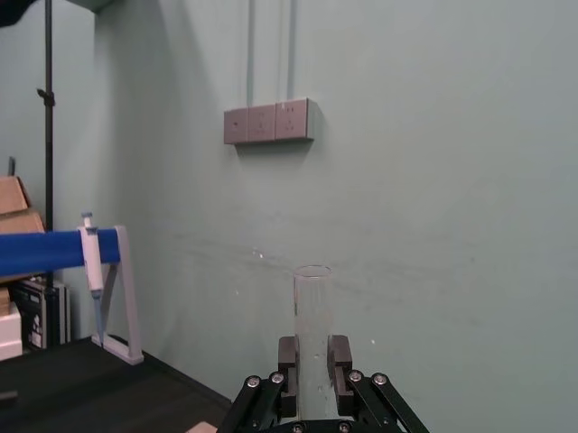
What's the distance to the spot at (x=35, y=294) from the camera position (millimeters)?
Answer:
I'd say 1546 millimeters.
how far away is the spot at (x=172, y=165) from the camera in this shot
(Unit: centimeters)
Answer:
Maybe 115.0 centimeters.
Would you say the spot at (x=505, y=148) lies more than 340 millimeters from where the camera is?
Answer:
yep
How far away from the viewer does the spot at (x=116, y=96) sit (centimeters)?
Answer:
Depth: 133.7 centimeters.
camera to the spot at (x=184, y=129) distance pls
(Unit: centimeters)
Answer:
Its depth is about 110.4 centimeters.
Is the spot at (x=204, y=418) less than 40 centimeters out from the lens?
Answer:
nope
